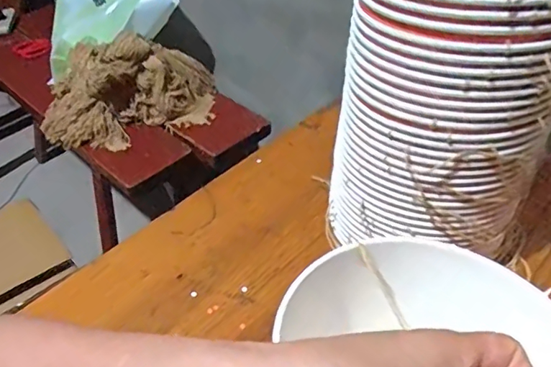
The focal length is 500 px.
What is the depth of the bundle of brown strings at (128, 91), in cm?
104.1
